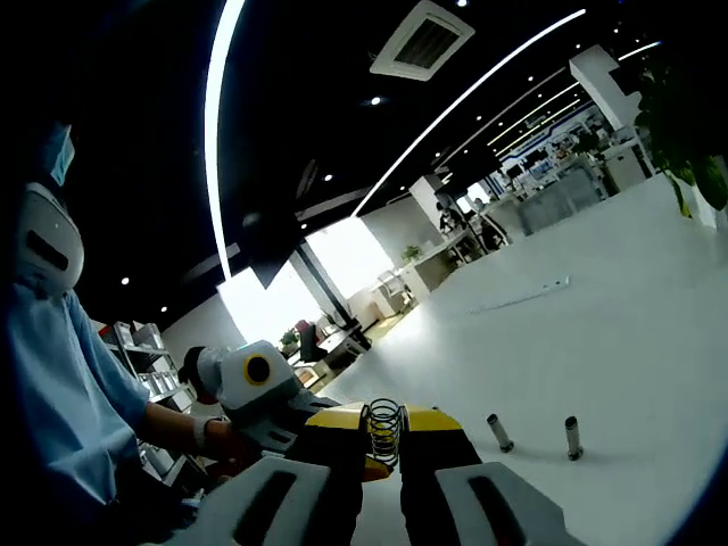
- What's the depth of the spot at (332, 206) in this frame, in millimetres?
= 4739
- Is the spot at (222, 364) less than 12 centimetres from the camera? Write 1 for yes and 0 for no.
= 0
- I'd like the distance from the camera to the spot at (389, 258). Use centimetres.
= 534.8
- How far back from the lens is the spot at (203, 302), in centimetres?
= 368.6
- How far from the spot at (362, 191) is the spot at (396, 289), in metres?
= 2.245
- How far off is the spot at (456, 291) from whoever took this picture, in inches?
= 36.3
